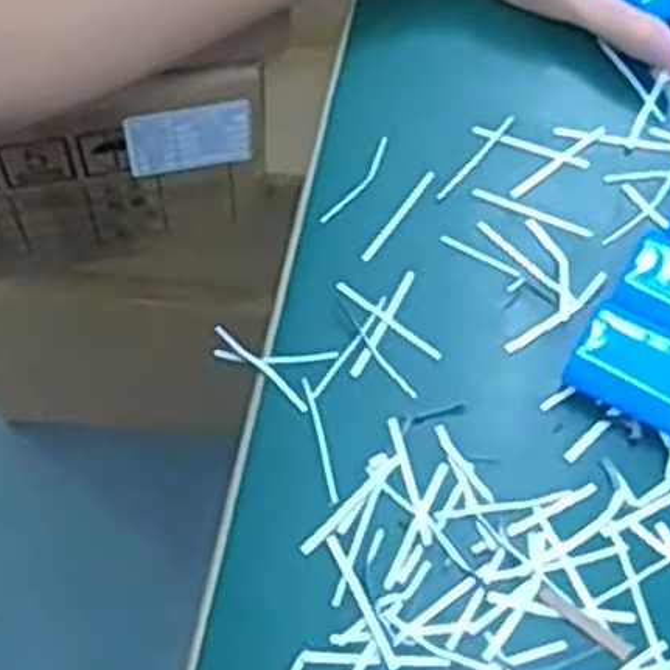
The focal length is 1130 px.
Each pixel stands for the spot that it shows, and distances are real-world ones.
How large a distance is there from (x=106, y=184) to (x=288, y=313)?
247 mm

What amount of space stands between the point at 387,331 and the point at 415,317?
1.3cm

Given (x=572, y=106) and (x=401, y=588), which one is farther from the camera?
(x=572, y=106)

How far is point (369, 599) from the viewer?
0.393 meters

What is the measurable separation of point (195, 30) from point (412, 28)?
0.334ft

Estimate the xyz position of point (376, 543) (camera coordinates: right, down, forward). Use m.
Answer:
(0.015, 0.073, 0.401)

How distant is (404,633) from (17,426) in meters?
0.837

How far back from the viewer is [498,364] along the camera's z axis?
1.412 feet

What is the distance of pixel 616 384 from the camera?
1.376 feet

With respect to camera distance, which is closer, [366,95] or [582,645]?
[582,645]

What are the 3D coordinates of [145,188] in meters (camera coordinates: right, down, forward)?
(-0.112, -0.086, 0.658)

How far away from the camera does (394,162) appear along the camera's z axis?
1.548 feet

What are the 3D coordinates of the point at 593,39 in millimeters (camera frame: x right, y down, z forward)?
(112, -129, 491)

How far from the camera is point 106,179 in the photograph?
644mm

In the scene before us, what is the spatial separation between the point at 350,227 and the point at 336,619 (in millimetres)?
158

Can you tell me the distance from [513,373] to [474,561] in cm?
7.4

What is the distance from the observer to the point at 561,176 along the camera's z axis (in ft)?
1.529

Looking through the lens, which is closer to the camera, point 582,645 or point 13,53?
point 582,645

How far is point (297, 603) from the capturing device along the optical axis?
0.393 metres

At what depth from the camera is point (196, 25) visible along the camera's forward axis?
464 mm

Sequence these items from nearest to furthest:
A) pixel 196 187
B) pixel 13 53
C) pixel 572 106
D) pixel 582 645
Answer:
pixel 582 645, pixel 13 53, pixel 572 106, pixel 196 187

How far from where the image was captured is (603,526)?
15.80 inches

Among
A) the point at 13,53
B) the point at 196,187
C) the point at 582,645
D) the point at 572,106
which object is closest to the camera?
the point at 582,645
